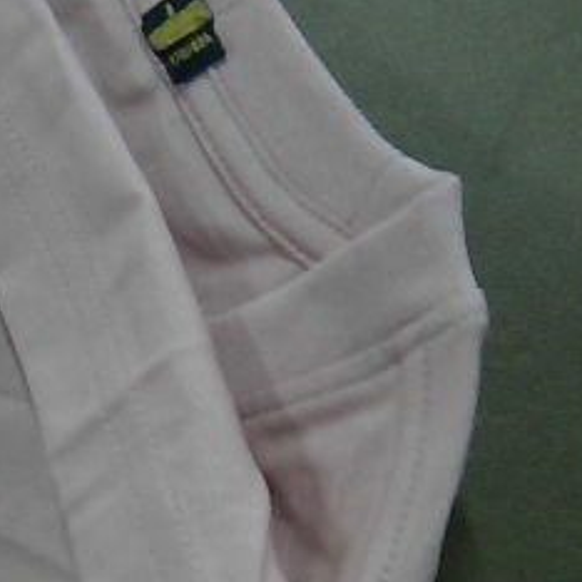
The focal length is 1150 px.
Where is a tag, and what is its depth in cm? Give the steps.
Pixel: (182, 33)
Edges: (163, 1), (206, 68)
Size in pixels = sqrt((206 - 163)^2 + (68 - 1)^2) = 80 px
Physical size ≈ 1.5 cm
Depth = focal length * physical size / size in pixels = 1150 * 1.5 / 80 = 21.6 cm
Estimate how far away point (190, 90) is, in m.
0.217
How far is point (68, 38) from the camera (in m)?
0.221
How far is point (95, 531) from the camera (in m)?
0.210
